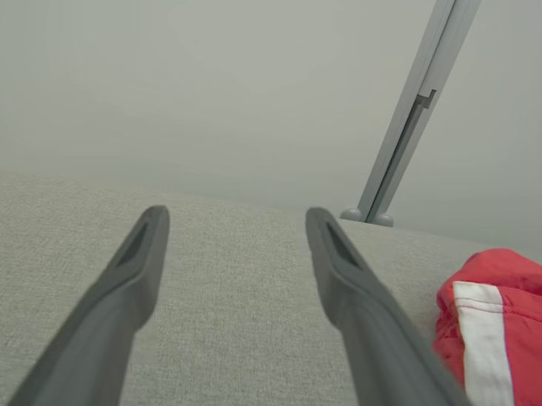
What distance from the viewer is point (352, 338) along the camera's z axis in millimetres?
75

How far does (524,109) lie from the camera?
2.210 feet

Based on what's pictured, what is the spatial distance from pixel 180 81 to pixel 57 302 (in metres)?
0.481

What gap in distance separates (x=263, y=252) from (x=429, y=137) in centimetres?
49.6

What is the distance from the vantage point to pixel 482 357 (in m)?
0.217

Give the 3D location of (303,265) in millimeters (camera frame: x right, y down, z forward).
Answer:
(30, 58, 341)

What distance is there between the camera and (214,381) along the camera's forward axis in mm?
220

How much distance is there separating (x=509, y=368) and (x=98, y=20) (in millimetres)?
690

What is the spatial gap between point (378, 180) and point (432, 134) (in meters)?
0.128

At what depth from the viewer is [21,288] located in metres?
0.248

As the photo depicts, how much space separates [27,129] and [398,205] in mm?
758

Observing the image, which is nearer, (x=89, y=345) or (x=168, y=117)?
(x=89, y=345)

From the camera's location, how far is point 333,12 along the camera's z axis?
587mm

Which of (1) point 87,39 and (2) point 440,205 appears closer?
(1) point 87,39

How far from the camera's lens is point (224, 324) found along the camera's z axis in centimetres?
25.8

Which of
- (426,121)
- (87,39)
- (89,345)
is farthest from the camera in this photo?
(426,121)

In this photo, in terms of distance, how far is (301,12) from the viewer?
0.585m

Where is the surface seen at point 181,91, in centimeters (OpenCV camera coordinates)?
(-16.3, -20.2, 63.8)

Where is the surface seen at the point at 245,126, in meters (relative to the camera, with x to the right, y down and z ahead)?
(-0.048, -0.144, 0.673)

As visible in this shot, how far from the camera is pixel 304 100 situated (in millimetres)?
654

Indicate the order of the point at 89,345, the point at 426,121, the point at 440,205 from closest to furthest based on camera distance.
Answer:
the point at 89,345 < the point at 426,121 < the point at 440,205

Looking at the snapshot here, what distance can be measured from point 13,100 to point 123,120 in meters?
0.208

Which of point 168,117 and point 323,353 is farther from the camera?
point 168,117
